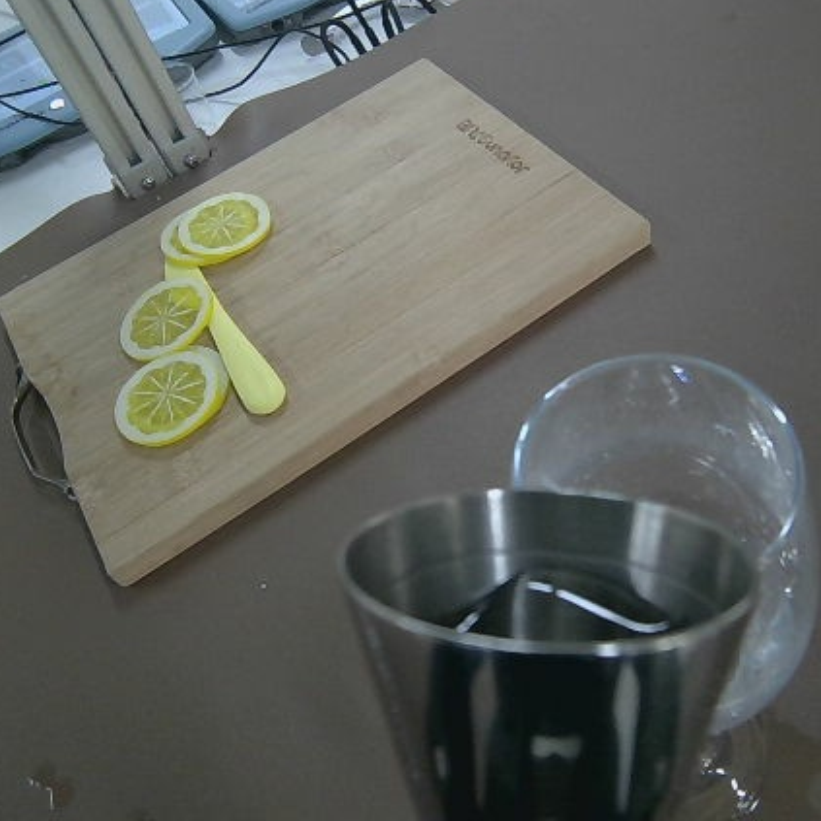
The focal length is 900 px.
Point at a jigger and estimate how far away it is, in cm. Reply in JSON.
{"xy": [497, 713], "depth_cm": 16.9}
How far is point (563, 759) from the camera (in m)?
0.17
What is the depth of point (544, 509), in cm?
21.4
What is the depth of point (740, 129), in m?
0.55
